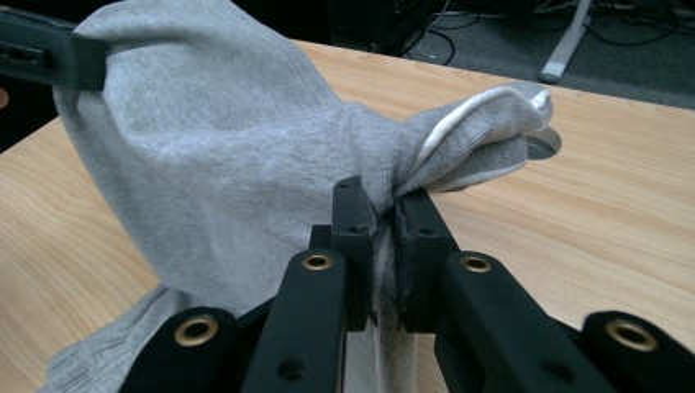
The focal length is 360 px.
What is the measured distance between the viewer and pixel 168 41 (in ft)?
0.540

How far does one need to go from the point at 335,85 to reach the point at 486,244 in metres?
0.256

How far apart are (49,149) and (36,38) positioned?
371mm

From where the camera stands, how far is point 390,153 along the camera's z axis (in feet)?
0.322

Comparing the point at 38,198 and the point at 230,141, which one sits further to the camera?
the point at 38,198

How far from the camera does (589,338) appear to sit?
0.185 feet

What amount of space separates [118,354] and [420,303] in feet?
0.800

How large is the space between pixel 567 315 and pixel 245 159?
21.3cm

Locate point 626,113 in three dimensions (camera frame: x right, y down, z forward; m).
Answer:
(0.248, -0.073, 0.313)

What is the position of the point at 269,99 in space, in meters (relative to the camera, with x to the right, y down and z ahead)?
(-0.035, -0.044, 0.161)

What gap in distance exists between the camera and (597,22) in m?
1.512

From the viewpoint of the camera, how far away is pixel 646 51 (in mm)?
1339

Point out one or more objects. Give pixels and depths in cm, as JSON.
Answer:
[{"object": "garment", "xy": [204, 164], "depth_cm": 12.4}]

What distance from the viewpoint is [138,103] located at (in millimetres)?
148

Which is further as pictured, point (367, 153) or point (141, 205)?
point (141, 205)

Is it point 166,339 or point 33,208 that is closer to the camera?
point 166,339

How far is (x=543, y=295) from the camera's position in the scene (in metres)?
0.227

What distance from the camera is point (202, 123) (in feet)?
0.491
